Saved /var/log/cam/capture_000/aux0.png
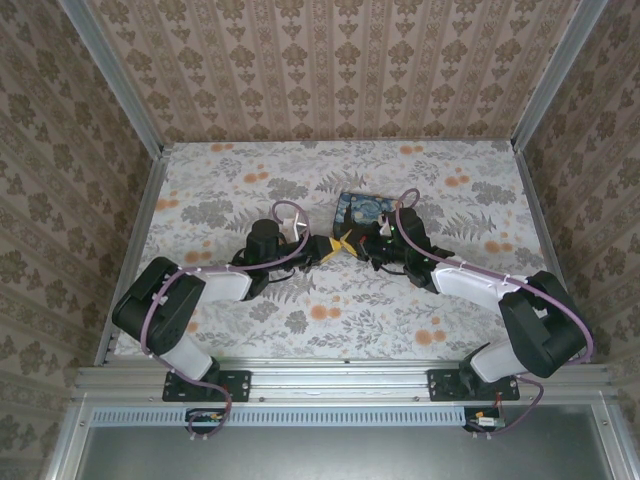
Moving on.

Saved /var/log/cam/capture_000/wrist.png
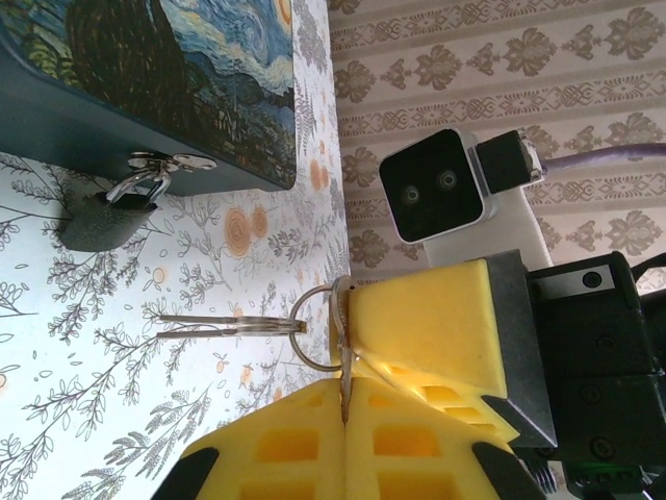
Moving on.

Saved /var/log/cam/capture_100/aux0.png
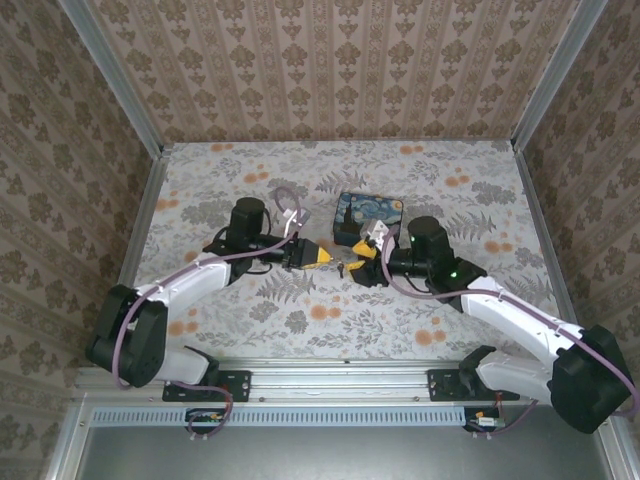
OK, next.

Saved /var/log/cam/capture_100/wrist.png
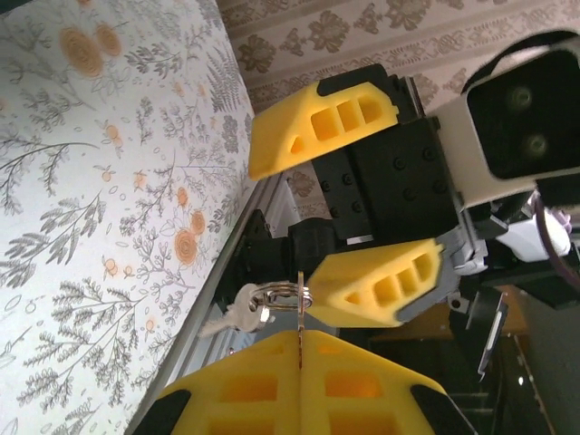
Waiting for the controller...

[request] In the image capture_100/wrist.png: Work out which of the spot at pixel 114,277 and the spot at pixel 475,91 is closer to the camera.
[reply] spot at pixel 475,91
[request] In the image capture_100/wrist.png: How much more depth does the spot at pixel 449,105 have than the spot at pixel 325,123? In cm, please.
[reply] 2.3
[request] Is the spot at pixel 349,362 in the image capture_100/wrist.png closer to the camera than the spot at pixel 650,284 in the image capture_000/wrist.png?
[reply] yes
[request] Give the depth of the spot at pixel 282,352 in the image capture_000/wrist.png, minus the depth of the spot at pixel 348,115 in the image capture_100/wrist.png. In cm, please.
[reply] 25.1
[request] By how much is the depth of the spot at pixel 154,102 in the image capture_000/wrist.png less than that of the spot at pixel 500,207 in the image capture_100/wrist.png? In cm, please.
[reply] 13.0
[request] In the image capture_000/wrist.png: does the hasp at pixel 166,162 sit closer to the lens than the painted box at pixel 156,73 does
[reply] no
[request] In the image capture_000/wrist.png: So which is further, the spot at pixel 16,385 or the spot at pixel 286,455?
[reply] spot at pixel 16,385
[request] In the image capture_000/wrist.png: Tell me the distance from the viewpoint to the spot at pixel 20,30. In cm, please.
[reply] 8.7
